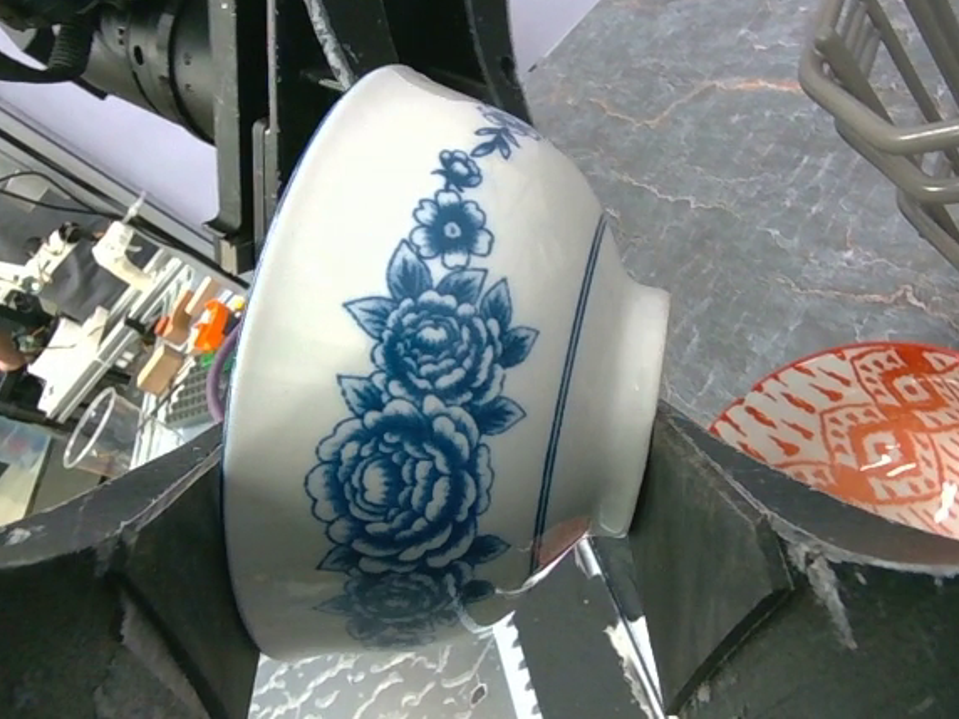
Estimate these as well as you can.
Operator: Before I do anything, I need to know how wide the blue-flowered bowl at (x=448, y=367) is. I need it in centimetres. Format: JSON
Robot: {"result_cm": 6.4}
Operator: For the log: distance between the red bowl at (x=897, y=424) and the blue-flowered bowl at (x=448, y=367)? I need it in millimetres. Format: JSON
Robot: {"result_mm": 183}
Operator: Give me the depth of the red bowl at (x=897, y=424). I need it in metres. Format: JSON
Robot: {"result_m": 0.221}
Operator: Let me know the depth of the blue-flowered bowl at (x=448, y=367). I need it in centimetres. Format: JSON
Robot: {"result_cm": 10.1}
